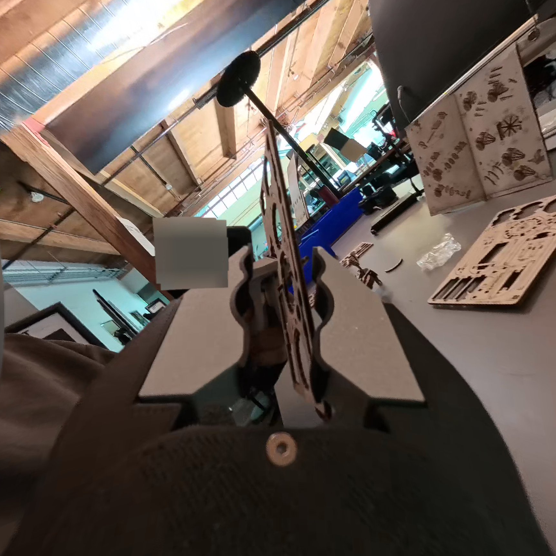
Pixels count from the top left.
For the spot at (13, 197) and the spot at (513, 445), whose distance to the camera is larger?
the spot at (13, 197)
how far away is the spot at (90, 296) from the camera in this shot
approx. 4.92m
Give the 3D distance separating the spot at (220, 26) and the spot at (513, 445).
approx. 3.30m
Along the viewing direction, how far away is the spot at (220, 26)?
approx. 2.31m
depth from camera for the spot at (139, 104)
approx. 2.27m
What's the straight distance from the spot at (139, 104) over to the spot at (92, 241)?
approx. 3.69m
I'd like to know which is nearer the camera: the spot at (92, 241) or the spot at (126, 30).
the spot at (126, 30)
